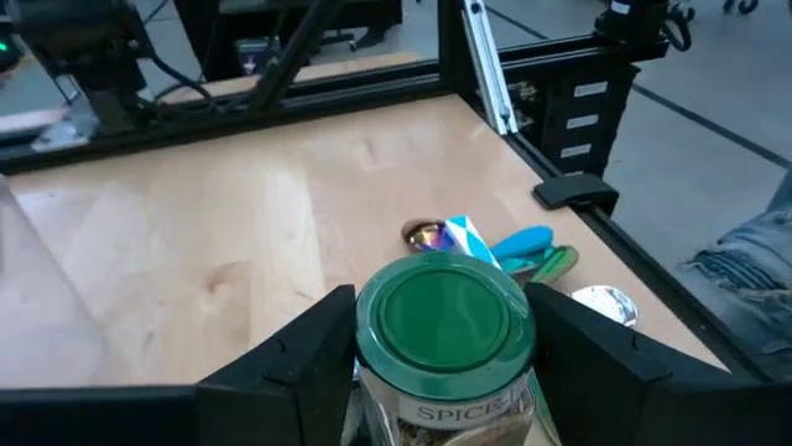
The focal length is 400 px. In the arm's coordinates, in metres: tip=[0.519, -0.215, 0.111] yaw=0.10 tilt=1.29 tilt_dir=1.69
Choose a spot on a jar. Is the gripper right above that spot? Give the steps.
Jar: pixel (442, 315)
Where the gripper would land: (436, 297)
Error right in the picture ≈ 0.000 m
Error up in the picture ≈ -0.015 m
Picture right, in the arm's axes = (cos(yaw), sin(yaw)) = (cos(0.10), sin(0.10)) = (0.995, 0.100)
Picture up, in the arm's axes = (-sin(yaw), cos(yaw)) = (-0.100, 0.995)
Move = error right · picture right + error up · picture up = 0.000 · (0.995, 0.100) + (-0.015) · (-0.100, 0.995) = (0.002, -0.015) m
Target = tip + move = (0.519, -0.215) + (0.002, -0.015) = (0.521, -0.230) m
Length of the move = √(0.002² + (-0.015)²) = 0.015 m
Lined up (within 0.02 m)? 0.015 < 0.02, so yes
